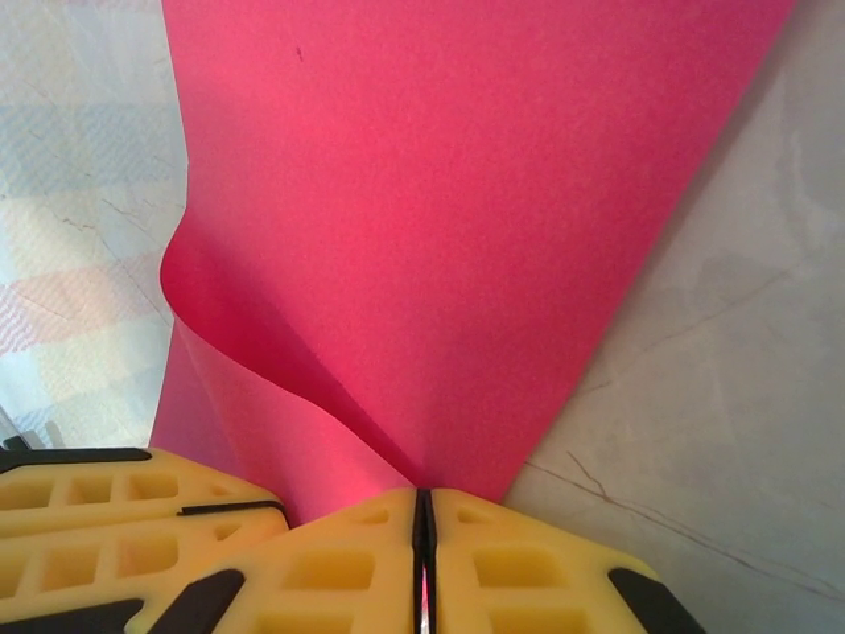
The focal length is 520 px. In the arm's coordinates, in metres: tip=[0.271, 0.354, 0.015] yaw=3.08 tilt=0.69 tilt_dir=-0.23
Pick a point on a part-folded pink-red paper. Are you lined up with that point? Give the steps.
Part-folded pink-red paper: at (436, 188)
Spot straight below the gripper: (438, 502)
Gap right in the image ≈ 0.001 m
Gap up in the image ≈ 0.057 m
Image right, in the arm's axes = (cos(yaw), sin(yaw)) = (cos(3.08), sin(3.08)) = (-0.998, 0.062)
Image up, in the arm's axes = (-sin(yaw), cos(yaw)) = (-0.062, -0.998)
Move = gap right × image right + gap up × image up = 0.001 × (-0.998, 0.062) + 0.057 × (-0.062, -0.998) = (-0.005, -0.057) m
Goal = tip + move = (0.271, 0.354) + (-0.005, -0.057) = (0.266, 0.297) m
Length of the move = √((-0.005)² + (-0.057)²) = 0.057 m
Lined up (within 0.02 m)? 0.057 ≥ 0.02, so no
